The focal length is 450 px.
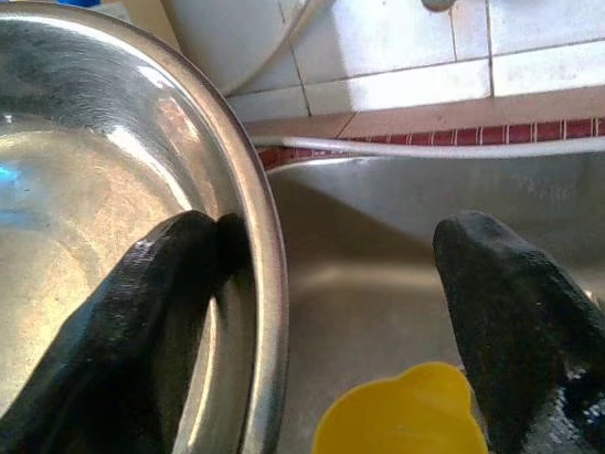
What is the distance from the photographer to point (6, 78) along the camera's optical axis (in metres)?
0.12

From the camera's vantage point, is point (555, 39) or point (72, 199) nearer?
point (72, 199)

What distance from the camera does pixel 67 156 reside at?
0.419 feet

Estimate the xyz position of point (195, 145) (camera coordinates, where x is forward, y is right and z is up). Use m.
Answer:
(0.102, -0.025, 0.019)

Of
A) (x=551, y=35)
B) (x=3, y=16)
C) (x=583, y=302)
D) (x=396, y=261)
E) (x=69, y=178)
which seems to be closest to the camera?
(x=583, y=302)

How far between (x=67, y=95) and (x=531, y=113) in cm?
35.3

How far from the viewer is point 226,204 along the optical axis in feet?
0.32

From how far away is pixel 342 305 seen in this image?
0.45 m

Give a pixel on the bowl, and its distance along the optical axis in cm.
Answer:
(67, 158), 12.8 cm

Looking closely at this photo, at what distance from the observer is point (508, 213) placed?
0.36m

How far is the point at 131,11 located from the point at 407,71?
272 mm

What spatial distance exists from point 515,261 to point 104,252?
0.10m

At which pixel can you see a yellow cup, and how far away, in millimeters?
(400, 434), 325 millimeters

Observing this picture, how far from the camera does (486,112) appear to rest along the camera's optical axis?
15.13 inches

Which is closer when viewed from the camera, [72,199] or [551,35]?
[72,199]

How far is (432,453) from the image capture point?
1.018 feet

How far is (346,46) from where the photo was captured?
430 mm

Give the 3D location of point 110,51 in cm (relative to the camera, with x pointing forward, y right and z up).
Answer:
(10.5, -4.7, 4.3)
